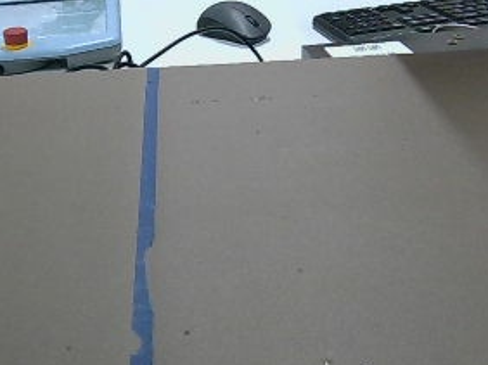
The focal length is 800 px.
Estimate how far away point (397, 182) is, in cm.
49.3
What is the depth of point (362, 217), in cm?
46.0
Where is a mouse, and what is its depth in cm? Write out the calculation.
Pixel: (237, 16)
Endpoints: (199, 19), (270, 25)
Span in the image = sqrt((270 - 199)**2 + (25 - 19)**2) = 71 px
True span ~ 9.3 cm
Distance = focal length * true span / span in the image = 800 * 9.3 / 71 = 104.8 cm
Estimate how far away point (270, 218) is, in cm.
46.2
